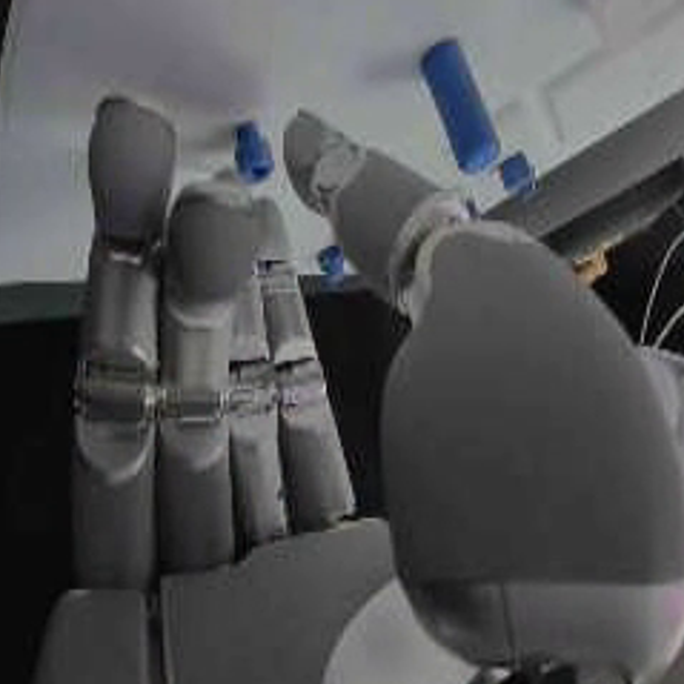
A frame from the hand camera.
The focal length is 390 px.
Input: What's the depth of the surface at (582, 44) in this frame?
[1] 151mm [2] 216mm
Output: 1
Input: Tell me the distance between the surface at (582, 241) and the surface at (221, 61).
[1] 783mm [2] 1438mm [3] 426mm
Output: 2
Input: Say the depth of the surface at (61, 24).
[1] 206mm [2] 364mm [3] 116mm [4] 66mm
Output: 4
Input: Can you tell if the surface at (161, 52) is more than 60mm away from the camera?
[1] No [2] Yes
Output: 2
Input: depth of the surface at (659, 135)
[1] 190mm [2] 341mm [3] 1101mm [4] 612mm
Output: 2
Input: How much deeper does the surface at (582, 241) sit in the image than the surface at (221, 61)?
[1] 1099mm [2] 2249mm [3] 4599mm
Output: 1
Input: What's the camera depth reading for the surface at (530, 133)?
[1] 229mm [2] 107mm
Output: 1
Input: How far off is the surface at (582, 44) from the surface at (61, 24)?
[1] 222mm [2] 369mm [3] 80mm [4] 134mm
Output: 1
